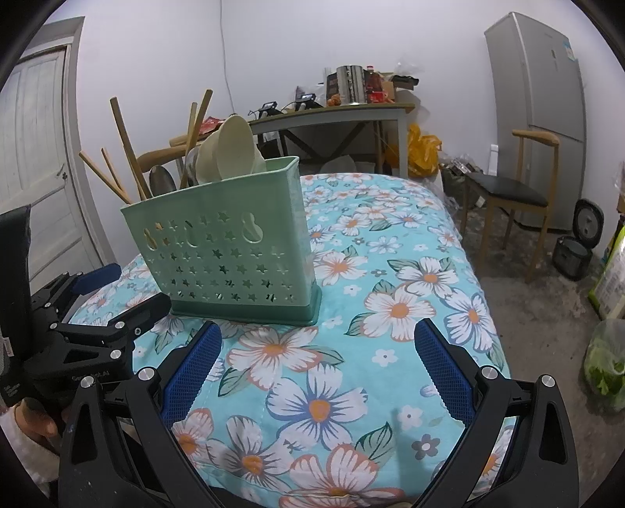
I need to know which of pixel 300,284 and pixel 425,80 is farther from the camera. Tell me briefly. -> Pixel 425,80 is the farther one.
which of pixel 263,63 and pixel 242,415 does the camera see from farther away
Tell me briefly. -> Pixel 263,63 is more distant.
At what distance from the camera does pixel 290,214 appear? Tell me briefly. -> The depth is 0.16 metres.
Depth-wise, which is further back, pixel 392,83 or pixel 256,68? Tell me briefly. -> Pixel 256,68 is more distant.
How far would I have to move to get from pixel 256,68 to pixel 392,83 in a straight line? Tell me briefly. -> approx 1.33 metres
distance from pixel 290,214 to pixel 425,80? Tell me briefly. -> I get 2.11 metres.
